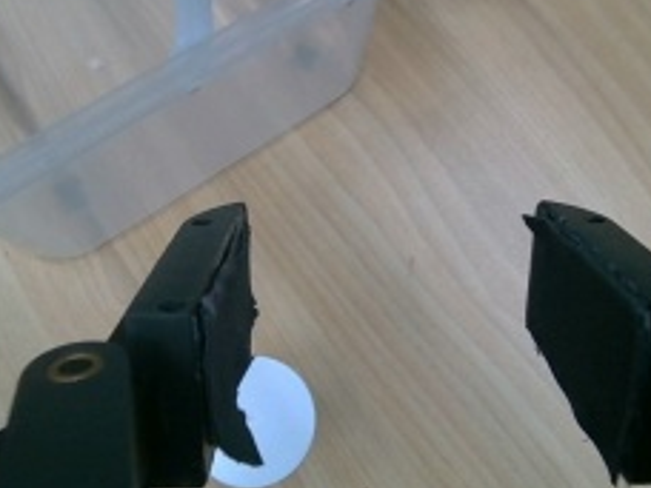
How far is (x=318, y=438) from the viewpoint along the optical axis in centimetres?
24.8

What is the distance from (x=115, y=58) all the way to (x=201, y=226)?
0.213 meters

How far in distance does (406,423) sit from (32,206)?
15.9 centimetres

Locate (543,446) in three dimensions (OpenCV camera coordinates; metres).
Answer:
(0.088, 0.081, 0.252)

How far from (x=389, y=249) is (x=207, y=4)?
0.469 feet

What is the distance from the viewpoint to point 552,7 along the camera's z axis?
0.296 metres

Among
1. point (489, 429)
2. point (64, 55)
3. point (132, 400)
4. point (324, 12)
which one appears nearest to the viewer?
point (132, 400)

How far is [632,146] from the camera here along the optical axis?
11.11 inches

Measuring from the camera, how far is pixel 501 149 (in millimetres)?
279

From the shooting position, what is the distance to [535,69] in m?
0.288

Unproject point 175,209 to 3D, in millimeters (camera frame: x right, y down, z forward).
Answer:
(-64, -15, 266)

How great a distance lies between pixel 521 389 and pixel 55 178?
7.57 inches

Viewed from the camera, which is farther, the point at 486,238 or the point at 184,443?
the point at 486,238

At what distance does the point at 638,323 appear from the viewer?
0.070 meters

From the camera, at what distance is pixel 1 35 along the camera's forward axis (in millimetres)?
277

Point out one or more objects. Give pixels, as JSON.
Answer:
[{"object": "jar", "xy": [272, 423]}]

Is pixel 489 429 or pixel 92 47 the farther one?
pixel 92 47

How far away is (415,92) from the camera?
28.2 cm
